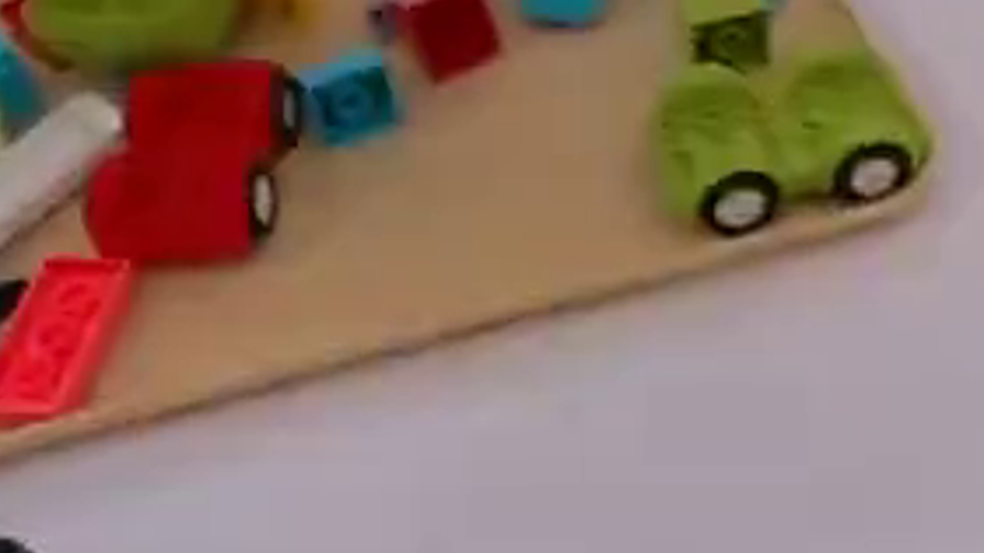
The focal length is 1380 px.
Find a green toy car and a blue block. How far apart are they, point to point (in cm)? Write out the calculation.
Green toy car: pixel (842, 134), depth ≈ 48.0 cm
Blue block: pixel (351, 92), depth ≈ 52.1 cm
Gap across the image ≈ 18.2 cm
Depth gap = 52.1 − 48.0 = 4.1 cm
Straight-line distance = √(gap across the image² + depth gap²) = √(18.2² + 4.1²) = 18.7 cm
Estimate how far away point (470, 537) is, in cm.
40.3
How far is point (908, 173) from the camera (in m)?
0.482
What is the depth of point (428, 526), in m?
0.406
